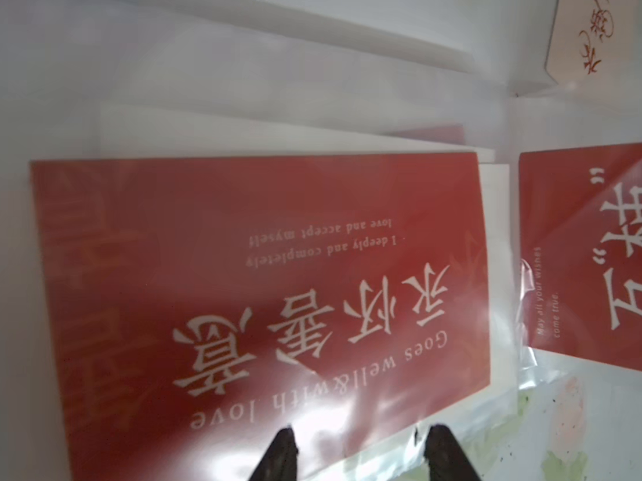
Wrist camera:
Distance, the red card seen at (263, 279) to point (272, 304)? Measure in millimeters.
8 millimeters
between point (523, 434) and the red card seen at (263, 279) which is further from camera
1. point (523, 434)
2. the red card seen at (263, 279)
1
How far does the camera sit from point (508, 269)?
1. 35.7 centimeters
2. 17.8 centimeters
2
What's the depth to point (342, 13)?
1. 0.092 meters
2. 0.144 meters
2
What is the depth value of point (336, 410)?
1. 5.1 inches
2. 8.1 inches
1
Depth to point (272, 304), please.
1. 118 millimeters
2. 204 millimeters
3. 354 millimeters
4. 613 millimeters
1
